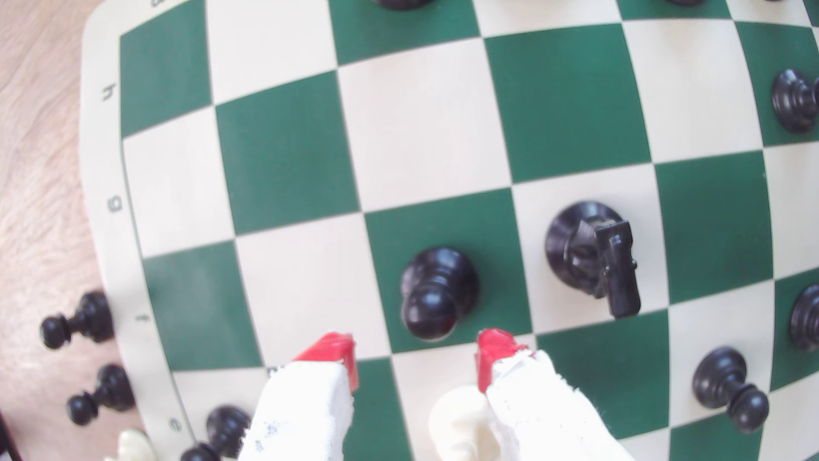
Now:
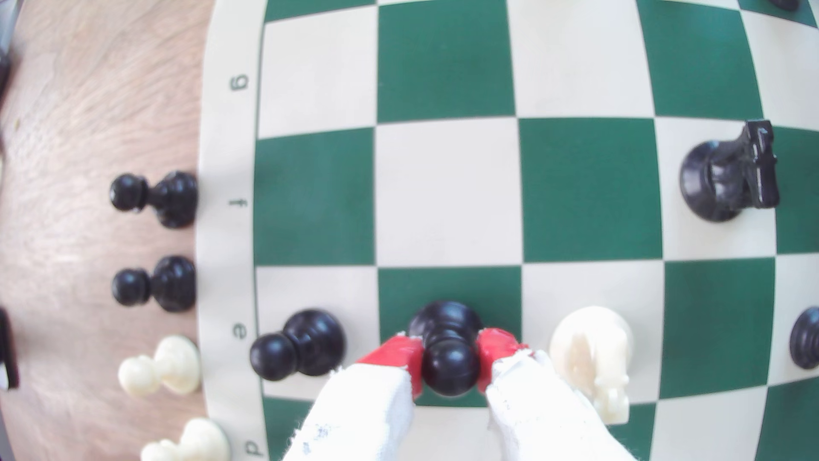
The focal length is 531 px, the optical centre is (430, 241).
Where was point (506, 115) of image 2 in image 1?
[351, 212]
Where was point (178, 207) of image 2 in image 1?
[97, 327]
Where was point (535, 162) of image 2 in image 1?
[387, 256]
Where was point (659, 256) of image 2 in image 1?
[529, 331]
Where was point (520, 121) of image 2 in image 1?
[366, 215]
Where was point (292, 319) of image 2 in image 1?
[211, 419]
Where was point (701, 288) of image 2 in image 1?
[580, 352]
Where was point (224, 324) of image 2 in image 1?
[162, 419]
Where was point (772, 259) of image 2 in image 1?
[664, 311]
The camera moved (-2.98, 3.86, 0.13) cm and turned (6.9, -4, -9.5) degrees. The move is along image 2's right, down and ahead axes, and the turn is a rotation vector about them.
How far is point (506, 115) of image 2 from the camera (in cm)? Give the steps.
In image 1: (351, 212)
Lens distortion: small
Without the rotation = (351, 212) rotated by (-6.9, 4, 9.5) degrees = (389, 266)
Shift in y = 266 - 115 = 151 px
Pixels from centre = 266 - 241 = 25 px
Depth = (focal length · move down - pixels from centre · move ahead) / shift = (531 · 3.86 - 25 · 0.13) / 151 = (2049.66 - 3.25) / 151 = 2046.41 / 151 = 13.6 cm
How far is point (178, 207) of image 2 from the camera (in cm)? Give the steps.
In image 1: (97, 327)
Lens distortion: too large to triangulate
Estimated depth ≈ 14.3 cm
